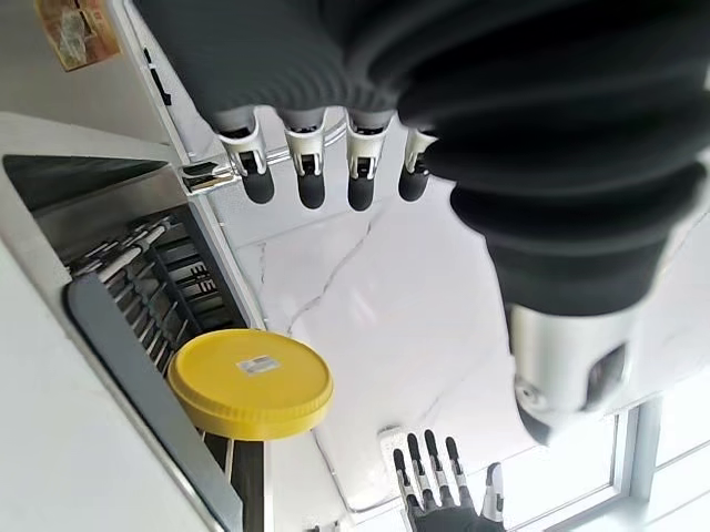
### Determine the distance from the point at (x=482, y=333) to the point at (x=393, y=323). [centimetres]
24.4

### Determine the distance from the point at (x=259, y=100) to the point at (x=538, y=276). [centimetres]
7.0

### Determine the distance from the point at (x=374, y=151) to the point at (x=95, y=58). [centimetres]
50.8

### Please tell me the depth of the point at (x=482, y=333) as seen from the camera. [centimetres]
87.0

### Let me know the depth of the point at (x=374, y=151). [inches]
5.6

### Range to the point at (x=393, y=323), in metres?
0.801

